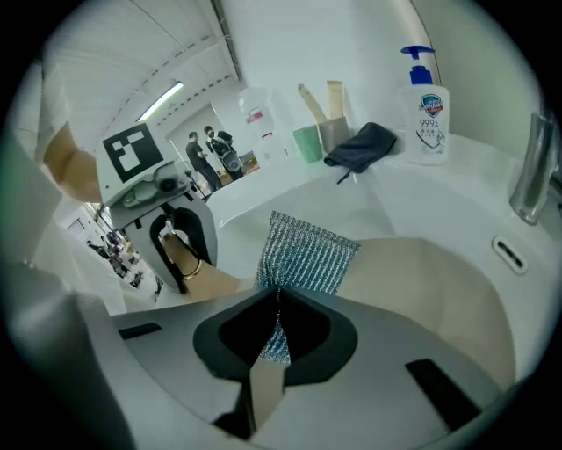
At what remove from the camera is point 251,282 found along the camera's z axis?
0.422 ft

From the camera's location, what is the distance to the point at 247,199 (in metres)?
0.311

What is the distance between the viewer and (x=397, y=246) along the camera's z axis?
128mm

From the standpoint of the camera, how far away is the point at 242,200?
31.4cm

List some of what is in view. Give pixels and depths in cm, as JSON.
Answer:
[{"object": "green cup", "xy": [307, 143], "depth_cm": 31.6}, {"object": "scrubber", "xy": [302, 256], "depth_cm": 12.1}]

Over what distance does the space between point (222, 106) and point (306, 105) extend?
3554mm

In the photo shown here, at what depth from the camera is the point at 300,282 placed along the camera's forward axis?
4.50 inches

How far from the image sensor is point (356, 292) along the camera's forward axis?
0.472ft

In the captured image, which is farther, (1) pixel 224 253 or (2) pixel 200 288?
(1) pixel 224 253

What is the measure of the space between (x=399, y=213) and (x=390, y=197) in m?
0.033

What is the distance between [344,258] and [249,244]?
0.206 meters

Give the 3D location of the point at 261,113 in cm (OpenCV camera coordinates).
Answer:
(-17.6, -100.0, 102.7)

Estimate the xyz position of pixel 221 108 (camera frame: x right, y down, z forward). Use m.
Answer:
(-1.406, -2.714, 2.456)

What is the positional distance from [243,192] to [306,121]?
65.5 cm

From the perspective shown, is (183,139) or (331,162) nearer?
(331,162)

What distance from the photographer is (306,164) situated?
0.344 metres

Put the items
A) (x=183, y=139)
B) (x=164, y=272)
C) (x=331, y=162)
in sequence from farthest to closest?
(x=183, y=139) → (x=331, y=162) → (x=164, y=272)

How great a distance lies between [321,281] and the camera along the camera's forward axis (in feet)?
0.375
